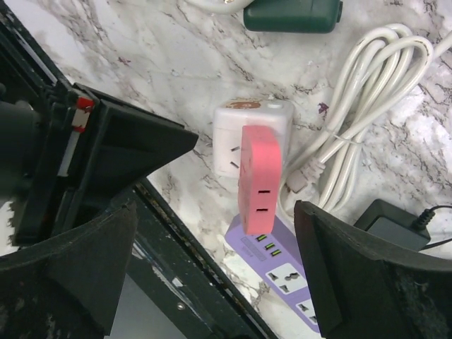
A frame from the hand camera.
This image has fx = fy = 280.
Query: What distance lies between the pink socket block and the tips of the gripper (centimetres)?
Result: Approx. 3.6 cm
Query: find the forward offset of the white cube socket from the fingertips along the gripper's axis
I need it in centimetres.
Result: Approx. 8.3 cm
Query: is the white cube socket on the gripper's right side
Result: Yes
